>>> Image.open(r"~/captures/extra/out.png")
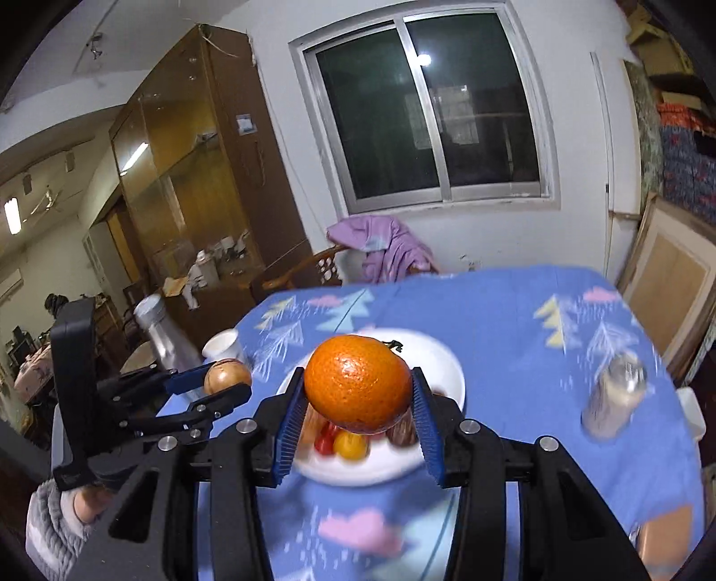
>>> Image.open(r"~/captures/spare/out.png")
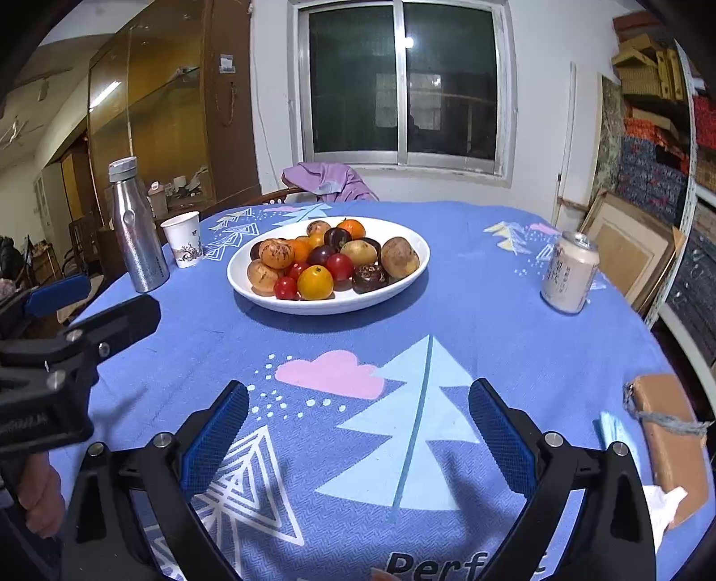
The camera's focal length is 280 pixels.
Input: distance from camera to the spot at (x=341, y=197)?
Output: Around 1081 millimeters.
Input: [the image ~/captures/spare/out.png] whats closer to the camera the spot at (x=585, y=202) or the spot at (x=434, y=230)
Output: The spot at (x=434, y=230).
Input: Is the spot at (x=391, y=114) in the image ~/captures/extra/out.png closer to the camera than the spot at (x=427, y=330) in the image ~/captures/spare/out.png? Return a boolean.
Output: False
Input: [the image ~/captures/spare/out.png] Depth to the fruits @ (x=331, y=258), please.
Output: Around 295 millimeters.
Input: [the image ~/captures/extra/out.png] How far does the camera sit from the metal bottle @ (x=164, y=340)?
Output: Around 353 millimeters.
